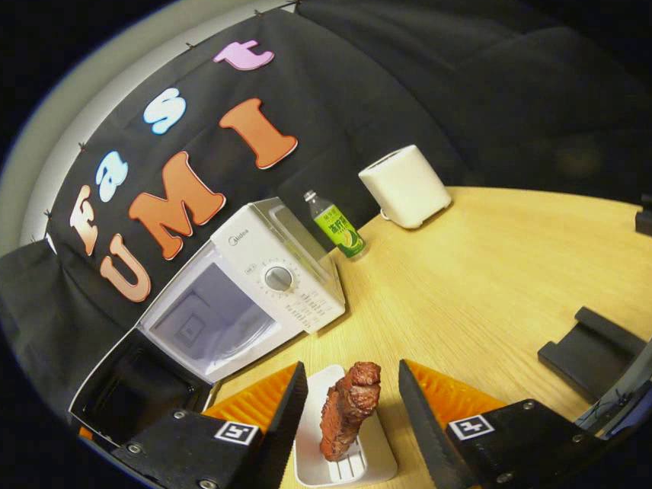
what is distance between the white toaster at (405, 186) and the green bottle at (337, 227)
(in millimetres) Roughly is fine.
Answer: 187
in the picture how much farther away the green bottle at (337, 227) is than the white toaster at (405, 186)
(in millimetres) Roughly is fine.
Answer: 108
Am I right that the food at (348, 410) is closer to the camera than the spot at pixel (301, 209), or not? True or false?
Answer: true
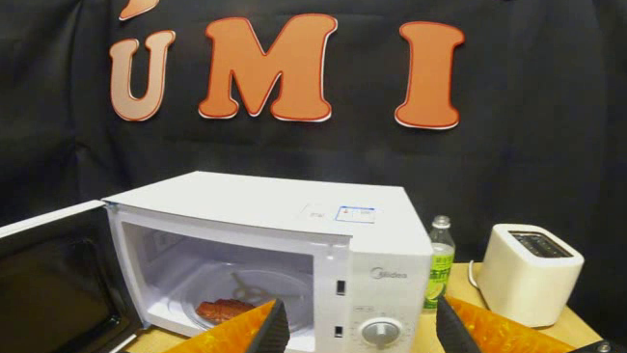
what is distance between the white microwave at (313, 226) and the green-labelled bottle at (439, 266)
(in millimetres) Roughly is fine.
Answer: 282
in the picture how much farther away the spot at pixel (219, 30) is than the white microwave at (313, 226)
(in millimetres) Roughly is fine.
Answer: 463
Am I right that the green-labelled bottle at (439, 266) is closer to the camera than the white toaster at (531, 273), or not? True or false?
Answer: false
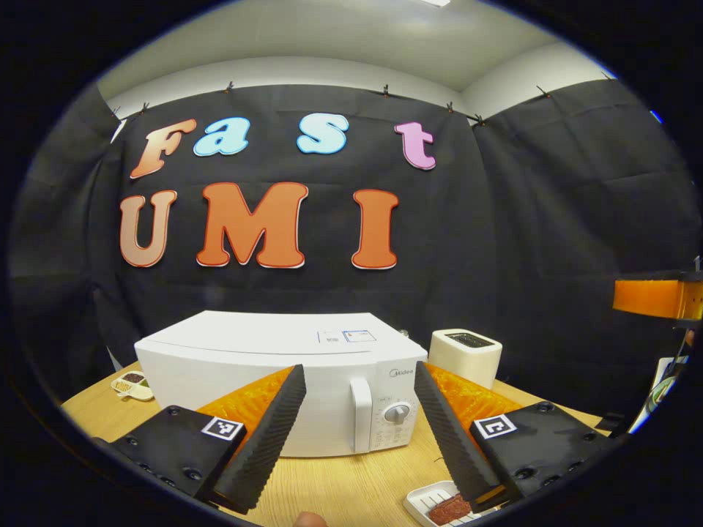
what is distance between the white microwave oven at (267, 366) and the spot at pixel (206, 410)
(in millimetres) Roughly is fine.
Answer: 146
in the picture how much farther away the white microwave oven at (267, 366) is than the spot at pixel (206, 410)
(in millimetres) Roughly is fine.
Answer: 138
Am I right that the spot at pixel (549, 267) is closer to the camera than the spot at pixel (211, 331), or not? True or false?
Answer: false
